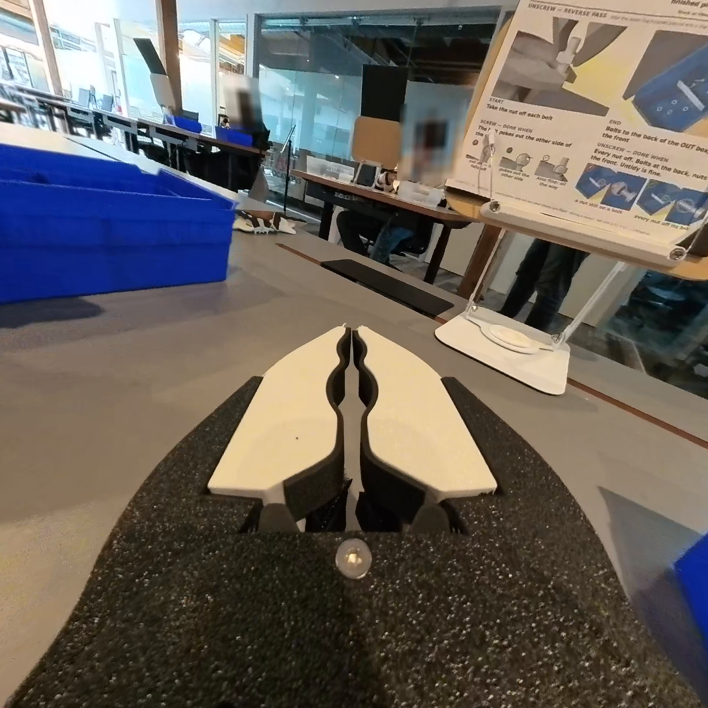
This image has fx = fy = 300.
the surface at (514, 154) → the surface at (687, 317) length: 4.24 m.
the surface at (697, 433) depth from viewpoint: 0.34 m.
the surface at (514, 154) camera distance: 0.36 m.
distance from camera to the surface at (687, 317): 3.07 m.
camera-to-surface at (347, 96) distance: 4.13 m.
